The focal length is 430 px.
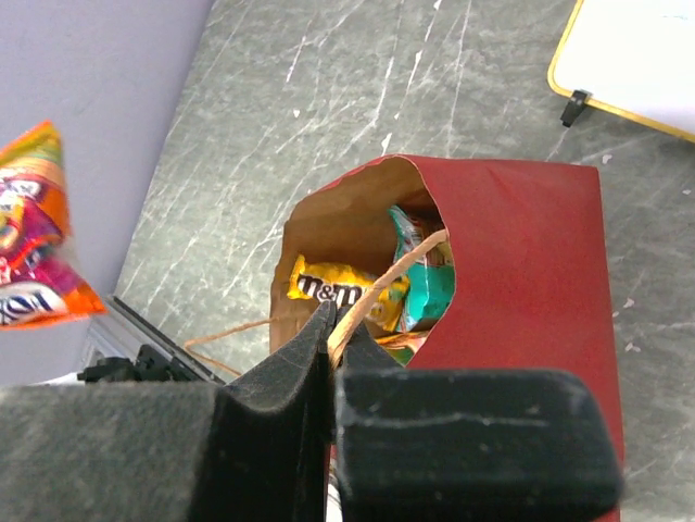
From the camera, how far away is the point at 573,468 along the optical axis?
2.9 centimetres

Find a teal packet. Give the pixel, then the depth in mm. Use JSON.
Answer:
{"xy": [429, 288], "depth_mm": 400}

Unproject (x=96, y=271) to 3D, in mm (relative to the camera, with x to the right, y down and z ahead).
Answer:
(-524, 27, 855)

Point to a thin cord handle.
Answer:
(402, 264)

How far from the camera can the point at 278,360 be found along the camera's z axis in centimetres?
9.3

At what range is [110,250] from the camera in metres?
0.863

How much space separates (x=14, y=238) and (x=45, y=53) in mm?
571

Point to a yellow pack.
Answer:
[339,288]

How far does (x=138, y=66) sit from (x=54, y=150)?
0.595 m

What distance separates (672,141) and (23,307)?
0.568 meters

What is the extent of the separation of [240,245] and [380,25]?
0.391m

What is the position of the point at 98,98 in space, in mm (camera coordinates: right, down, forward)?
(-464, -287, 761)

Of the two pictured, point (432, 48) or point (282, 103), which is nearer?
point (432, 48)

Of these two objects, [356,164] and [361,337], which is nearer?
[361,337]

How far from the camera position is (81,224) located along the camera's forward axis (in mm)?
805

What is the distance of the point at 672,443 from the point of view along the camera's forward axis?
0.371 metres

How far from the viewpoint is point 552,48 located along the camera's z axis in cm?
47.6

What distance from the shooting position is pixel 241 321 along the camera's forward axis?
26.13 inches

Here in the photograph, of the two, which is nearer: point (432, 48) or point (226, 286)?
point (432, 48)

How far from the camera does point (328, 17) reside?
2.177 feet
